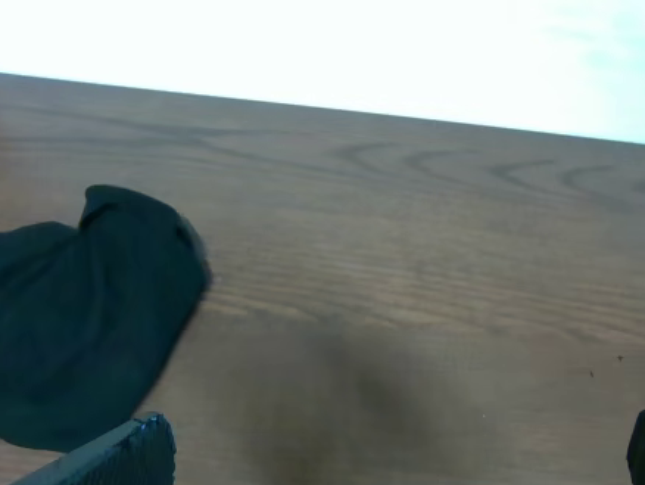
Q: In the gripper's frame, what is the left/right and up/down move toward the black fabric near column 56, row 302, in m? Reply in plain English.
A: Move the gripper 0.261 metres to the left and 0.115 metres down.
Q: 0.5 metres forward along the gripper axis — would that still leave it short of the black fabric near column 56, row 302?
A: no
